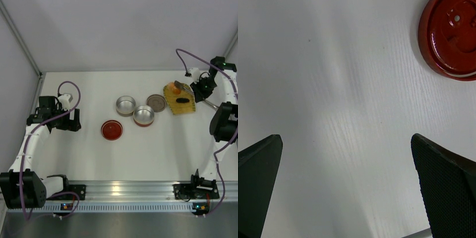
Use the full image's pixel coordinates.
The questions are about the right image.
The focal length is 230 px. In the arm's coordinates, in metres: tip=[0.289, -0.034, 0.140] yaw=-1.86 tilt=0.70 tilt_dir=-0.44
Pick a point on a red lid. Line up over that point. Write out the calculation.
Red lid: at (468, 26)
Going straight down, the gripper lands at: (332, 109)
Offset right in the picture ≈ 0.165 m
Offset up in the picture ≈ 0.097 m
Picture right, in the arm's axes = (cos(yaw), sin(yaw)) = (cos(-1.86), sin(-1.86)) = (-0.285, -0.958)
Picture up, in the arm's axes = (-sin(yaw), cos(yaw)) = (0.958, -0.285)
Move = offset right × picture right + offset up × picture up = 0.165 × (-0.285, -0.958) + 0.097 × (0.958, -0.285) = (0.046, -0.186) m
Goal = tip + move = (0.289, -0.034) + (0.046, -0.186) = (0.335, -0.220) m
Distance to move = √(0.046² + (-0.186)²) = 0.192 m
Lined up before the move (within 0.02 m)? 0.192 ≥ 0.02, so no
